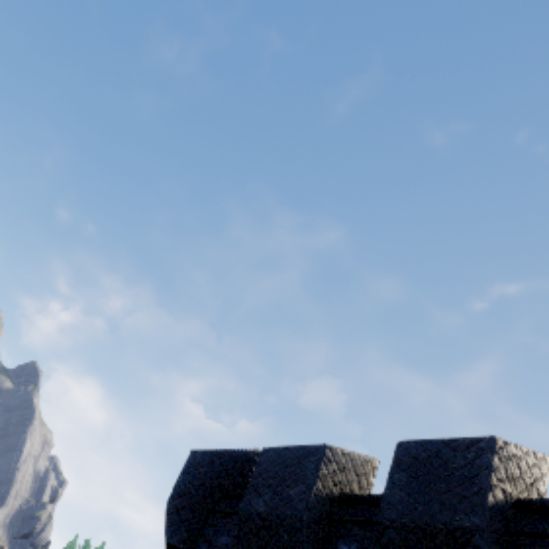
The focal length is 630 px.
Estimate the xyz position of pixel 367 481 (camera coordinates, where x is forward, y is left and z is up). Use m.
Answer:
(10.43, -1.33, -3.27)

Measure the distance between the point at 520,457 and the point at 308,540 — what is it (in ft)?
9.74

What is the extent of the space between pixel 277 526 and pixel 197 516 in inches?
91.4

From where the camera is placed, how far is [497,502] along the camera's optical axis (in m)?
7.91

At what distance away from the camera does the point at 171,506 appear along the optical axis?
11.2 metres

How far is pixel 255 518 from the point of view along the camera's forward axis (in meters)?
9.78

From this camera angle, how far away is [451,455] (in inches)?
333

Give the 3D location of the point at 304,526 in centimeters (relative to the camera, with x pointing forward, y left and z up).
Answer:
(918, -33, -357)

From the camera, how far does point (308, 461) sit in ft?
32.5

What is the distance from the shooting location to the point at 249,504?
9998 mm

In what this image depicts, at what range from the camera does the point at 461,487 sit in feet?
26.4

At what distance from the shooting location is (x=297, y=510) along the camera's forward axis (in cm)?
932

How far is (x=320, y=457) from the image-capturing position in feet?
32.2

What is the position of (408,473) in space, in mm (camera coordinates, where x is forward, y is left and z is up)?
(8650, -1609, -2572)
